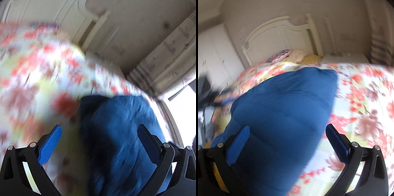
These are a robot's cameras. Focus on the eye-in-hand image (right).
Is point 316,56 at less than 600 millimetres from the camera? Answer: No.
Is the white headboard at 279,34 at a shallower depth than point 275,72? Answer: No.
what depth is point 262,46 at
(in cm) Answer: 127.2 centimetres.
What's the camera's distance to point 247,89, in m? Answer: 0.444 metres.
